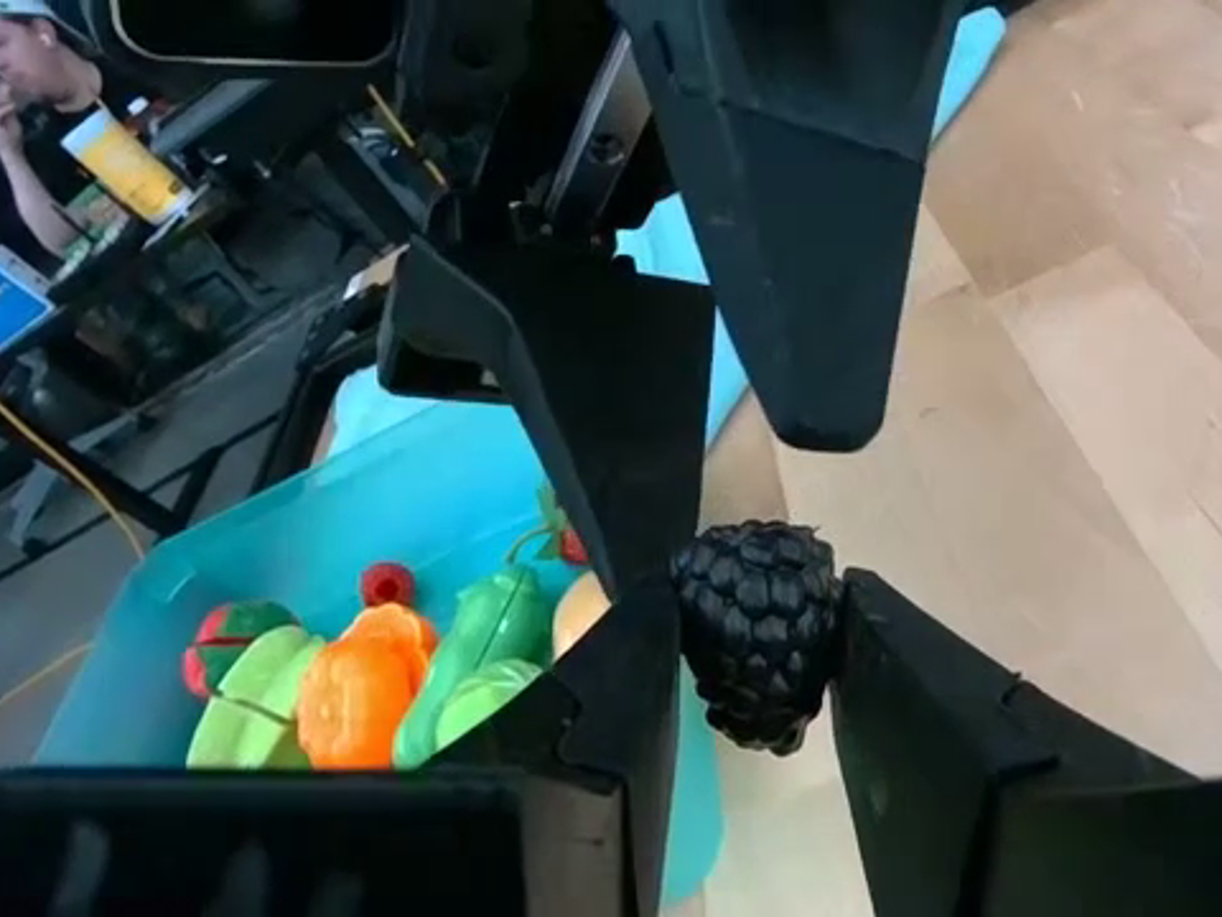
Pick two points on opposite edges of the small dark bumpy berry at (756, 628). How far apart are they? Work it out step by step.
Actual size ≈ 2.7 cm
Edges: (756, 523), (756, 747)
Size in pixels = 747 − 523 = 224 px
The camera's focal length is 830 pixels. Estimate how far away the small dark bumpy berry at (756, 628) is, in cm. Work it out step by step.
Depth = focal length × actual size ÷ size in pixels = 830 × 2.7 ÷ 224 = 10.0 cm
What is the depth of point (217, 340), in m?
3.42
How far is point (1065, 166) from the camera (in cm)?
33.2
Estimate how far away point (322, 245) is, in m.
2.54
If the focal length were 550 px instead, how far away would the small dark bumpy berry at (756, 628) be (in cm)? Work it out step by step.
Depth = focal length × actual size ÷ size in pixels = 550 × 2.7 ÷ 224 = 6.6 cm
